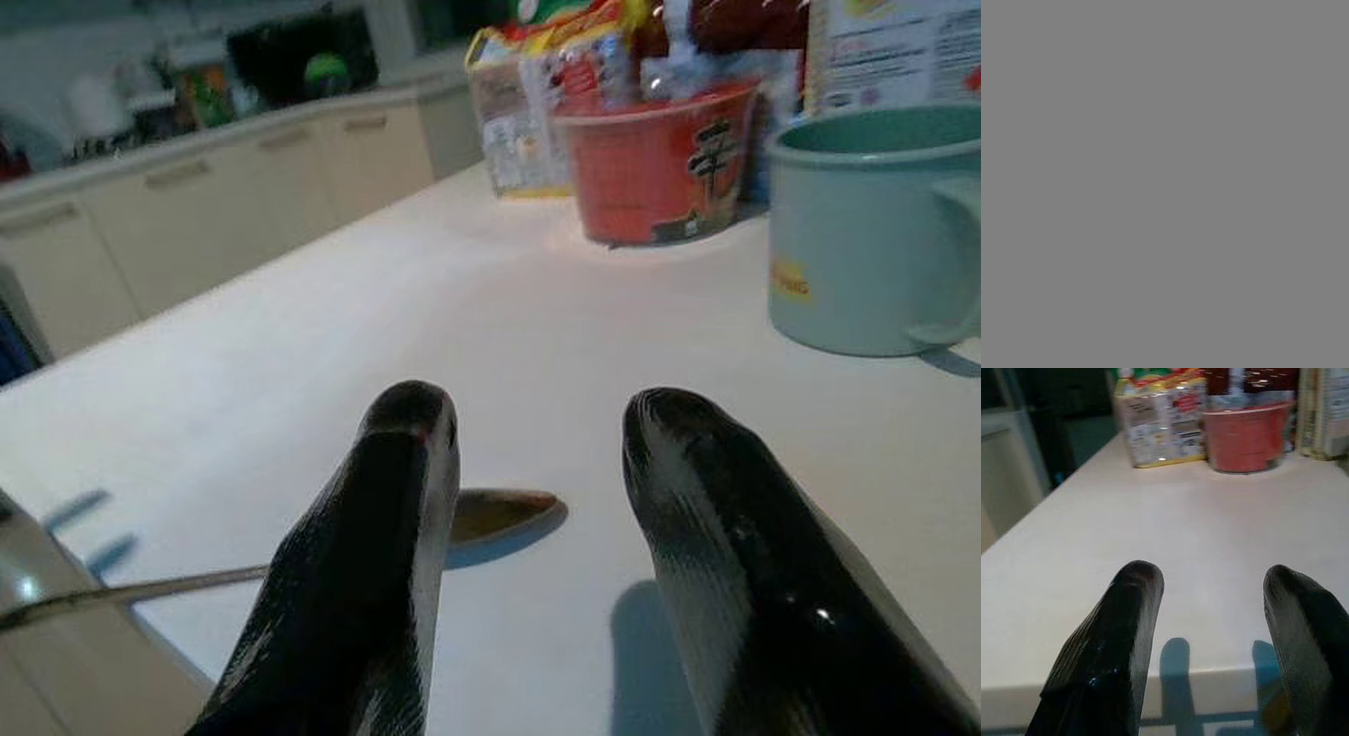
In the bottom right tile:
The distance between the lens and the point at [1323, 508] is 11.7 inches.
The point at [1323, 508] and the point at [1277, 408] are 6.7 inches apart.
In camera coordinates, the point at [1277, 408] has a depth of 15.3 inches.
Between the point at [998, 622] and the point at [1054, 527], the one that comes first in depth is the point at [998, 622].
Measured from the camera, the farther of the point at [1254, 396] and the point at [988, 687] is the point at [1254, 396].
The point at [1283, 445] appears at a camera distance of 16.9 inches.
